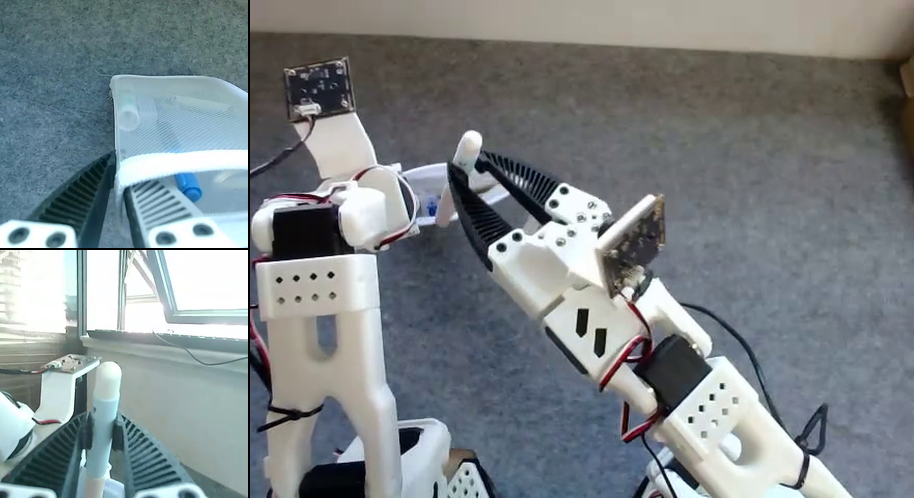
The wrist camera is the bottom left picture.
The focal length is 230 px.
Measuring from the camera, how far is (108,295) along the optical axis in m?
0.790

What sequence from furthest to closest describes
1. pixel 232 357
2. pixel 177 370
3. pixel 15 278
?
pixel 15 278 > pixel 177 370 > pixel 232 357

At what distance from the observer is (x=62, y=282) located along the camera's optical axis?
0.688 metres

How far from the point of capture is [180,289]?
3.087 ft

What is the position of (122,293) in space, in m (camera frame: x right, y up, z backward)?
(-0.005, 0.283, -0.826)

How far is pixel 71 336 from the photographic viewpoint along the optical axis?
0.740 m

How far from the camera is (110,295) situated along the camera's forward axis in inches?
31.39

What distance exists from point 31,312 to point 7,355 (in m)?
0.136

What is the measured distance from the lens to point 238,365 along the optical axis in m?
0.400

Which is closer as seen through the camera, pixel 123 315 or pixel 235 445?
pixel 235 445

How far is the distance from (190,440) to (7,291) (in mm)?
583

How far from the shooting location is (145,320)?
4.171 ft

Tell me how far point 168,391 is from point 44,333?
0.395 meters

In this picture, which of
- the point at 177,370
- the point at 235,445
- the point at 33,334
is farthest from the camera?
the point at 33,334

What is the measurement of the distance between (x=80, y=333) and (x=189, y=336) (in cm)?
39.2

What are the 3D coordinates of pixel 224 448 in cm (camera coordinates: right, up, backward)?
(20.4, -15.2, -48.7)

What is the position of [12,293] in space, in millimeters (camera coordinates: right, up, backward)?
(-293, 209, -602)

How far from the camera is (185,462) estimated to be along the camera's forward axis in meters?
0.561

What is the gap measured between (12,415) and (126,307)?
78.0cm

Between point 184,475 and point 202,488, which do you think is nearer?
point 184,475

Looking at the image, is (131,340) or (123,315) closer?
(131,340)

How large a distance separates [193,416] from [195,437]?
0.049 metres

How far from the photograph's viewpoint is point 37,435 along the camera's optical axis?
0.538ft
